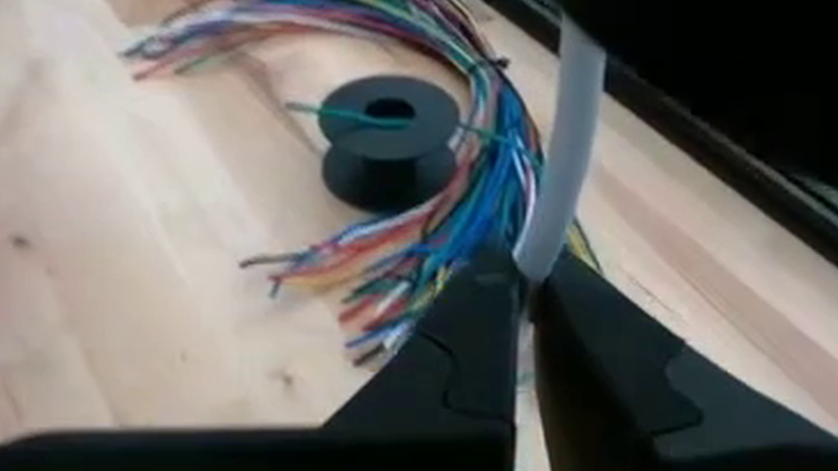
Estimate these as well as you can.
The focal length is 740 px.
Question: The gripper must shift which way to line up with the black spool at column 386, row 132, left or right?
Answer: left

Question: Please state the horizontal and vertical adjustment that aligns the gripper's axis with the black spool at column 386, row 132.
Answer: left by 0.043 m / down by 0.059 m

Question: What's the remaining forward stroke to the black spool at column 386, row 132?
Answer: approx. 0.228 m

